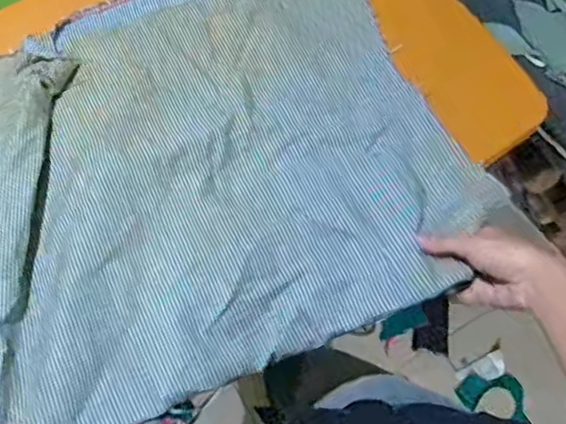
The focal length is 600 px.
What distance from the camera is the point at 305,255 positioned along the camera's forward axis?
2.079 ft

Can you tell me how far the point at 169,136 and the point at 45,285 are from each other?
0.209 meters

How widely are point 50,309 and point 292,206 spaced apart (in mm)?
267

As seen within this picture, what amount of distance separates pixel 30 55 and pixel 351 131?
0.379 m

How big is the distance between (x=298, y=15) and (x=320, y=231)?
269 millimetres

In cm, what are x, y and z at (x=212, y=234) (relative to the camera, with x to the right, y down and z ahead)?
(-7.7, 2.3, 64.3)

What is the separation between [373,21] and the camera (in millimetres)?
734

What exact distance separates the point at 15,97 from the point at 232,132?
9.89 inches

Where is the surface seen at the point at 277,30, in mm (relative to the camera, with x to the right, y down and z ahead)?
(-7, -222, 716)

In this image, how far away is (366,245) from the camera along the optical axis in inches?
24.46

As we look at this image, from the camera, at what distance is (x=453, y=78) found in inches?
30.44

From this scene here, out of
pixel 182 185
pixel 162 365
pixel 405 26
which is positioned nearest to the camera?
pixel 162 365

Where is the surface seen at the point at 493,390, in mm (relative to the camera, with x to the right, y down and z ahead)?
(385, 327, 1282)

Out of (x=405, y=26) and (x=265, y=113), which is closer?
(x=265, y=113)

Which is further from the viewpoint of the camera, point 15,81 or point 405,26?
point 405,26

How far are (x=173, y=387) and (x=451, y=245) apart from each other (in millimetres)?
287

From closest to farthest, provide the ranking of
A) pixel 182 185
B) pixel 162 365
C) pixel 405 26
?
pixel 162 365 → pixel 182 185 → pixel 405 26

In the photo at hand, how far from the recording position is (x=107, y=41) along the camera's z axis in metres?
0.693

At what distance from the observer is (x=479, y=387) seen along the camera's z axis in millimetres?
1331

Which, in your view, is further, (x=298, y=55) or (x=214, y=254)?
(x=298, y=55)

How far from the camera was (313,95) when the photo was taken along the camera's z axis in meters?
0.683

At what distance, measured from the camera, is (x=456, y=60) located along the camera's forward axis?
0.761 metres

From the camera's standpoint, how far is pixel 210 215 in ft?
2.123
